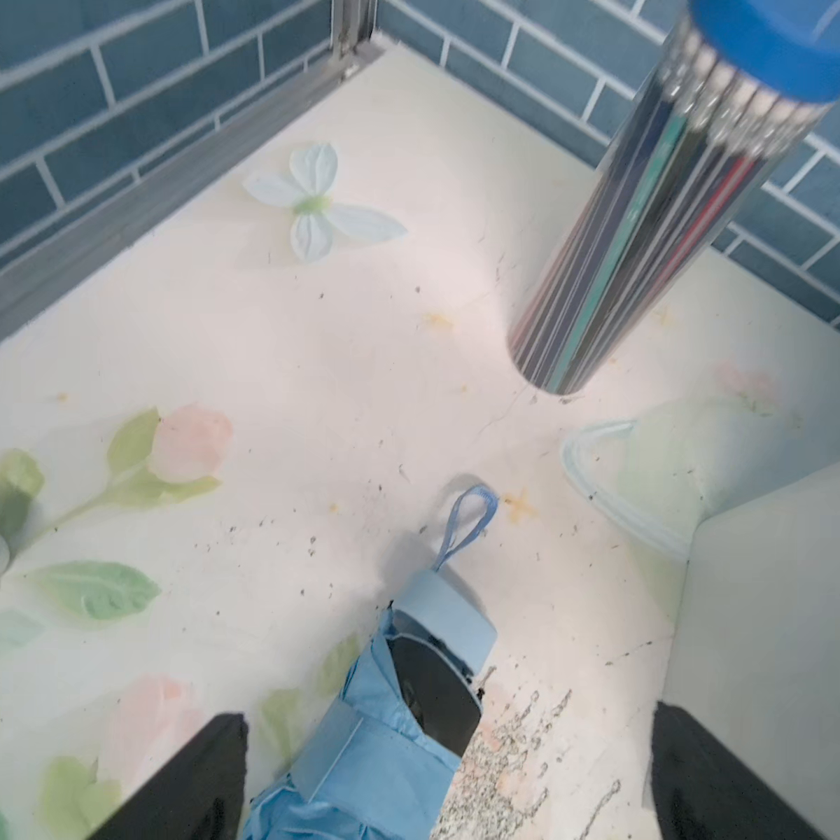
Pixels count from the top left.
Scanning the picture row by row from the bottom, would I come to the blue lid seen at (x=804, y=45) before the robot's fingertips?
no

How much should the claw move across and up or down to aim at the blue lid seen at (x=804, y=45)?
117 mm right / 129 mm up

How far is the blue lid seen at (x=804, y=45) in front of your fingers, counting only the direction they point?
131 mm

